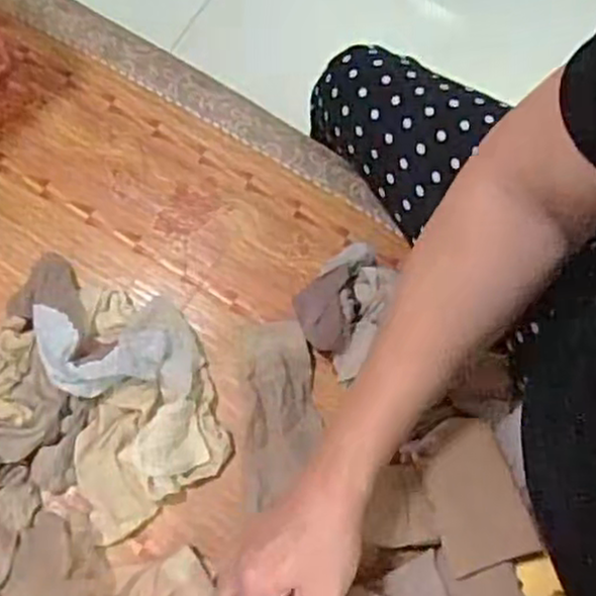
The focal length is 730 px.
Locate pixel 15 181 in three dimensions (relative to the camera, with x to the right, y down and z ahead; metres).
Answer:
(-0.247, -0.102, 0.633)

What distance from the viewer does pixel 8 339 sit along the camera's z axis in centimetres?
56.5

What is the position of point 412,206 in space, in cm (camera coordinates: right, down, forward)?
(9.3, -7.5, 60.1)

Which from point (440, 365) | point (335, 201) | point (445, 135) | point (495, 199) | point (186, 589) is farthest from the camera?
point (335, 201)

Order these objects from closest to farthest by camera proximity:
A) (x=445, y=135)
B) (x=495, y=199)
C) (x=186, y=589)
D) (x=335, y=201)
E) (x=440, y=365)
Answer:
(x=495, y=199) < (x=440, y=365) < (x=186, y=589) < (x=445, y=135) < (x=335, y=201)

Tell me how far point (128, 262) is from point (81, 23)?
248 mm

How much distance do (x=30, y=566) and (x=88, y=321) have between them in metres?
0.188

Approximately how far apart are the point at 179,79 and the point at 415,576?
1.534 feet

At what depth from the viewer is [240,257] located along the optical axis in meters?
0.625

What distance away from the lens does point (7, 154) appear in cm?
64.3

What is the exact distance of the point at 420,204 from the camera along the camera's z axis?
59.6 cm

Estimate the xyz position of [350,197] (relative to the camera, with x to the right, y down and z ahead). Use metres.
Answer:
(0.046, -0.089, 0.647)

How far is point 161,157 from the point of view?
64.9 centimetres

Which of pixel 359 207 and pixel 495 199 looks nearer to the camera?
pixel 495 199

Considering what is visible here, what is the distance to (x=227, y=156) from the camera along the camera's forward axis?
65.3 cm

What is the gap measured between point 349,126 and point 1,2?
0.364 meters

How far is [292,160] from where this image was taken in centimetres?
65.4

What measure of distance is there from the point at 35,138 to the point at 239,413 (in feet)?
1.012

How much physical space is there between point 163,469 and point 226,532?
0.232 feet

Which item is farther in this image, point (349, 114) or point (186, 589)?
point (349, 114)

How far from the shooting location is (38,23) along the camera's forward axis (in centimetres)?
68.5

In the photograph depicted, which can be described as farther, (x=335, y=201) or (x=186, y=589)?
(x=335, y=201)

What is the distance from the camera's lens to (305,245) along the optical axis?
63.1cm
